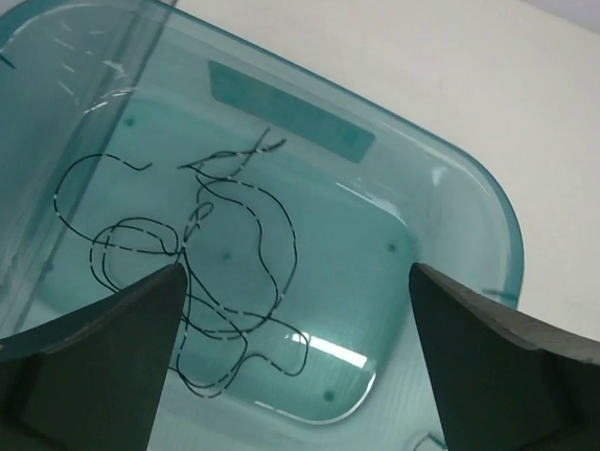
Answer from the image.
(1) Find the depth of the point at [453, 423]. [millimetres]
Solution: It's roughly 107 millimetres from the lens.
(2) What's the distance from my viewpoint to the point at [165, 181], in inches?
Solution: Estimated at 12.9 inches.
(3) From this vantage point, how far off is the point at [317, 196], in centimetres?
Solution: 33.7 centimetres.
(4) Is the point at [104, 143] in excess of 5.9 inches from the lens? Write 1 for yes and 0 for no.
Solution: 1
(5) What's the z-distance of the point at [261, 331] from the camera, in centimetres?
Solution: Around 31.7 centimetres.
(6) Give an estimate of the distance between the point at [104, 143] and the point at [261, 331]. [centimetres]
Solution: I get 19.9 centimetres.
